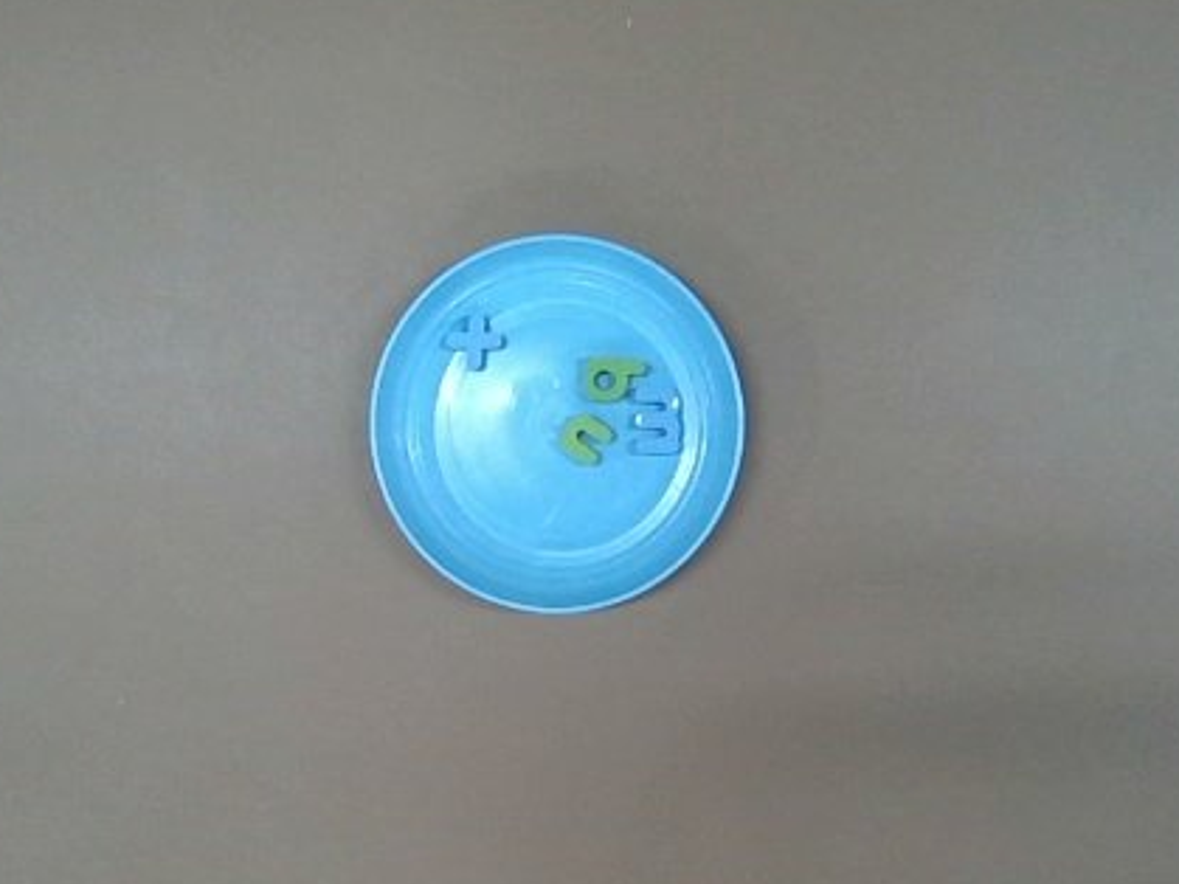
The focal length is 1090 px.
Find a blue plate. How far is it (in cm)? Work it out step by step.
Location: (558, 395)
Opposite edges: (426, 291), (690, 556)
Span in pixels = sqrt((690 - 426)^2 + (556 - 291)^2) = 374 px
True span: about 19.9 cm
Depth = focal length * true span / span in pixels = 1090 * 19.9 / 374 = 58.0 cm
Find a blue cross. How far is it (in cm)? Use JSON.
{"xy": [471, 339], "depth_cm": 59.1}
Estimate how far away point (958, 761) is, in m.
0.622
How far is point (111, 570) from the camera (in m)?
0.628
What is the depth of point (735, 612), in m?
0.615
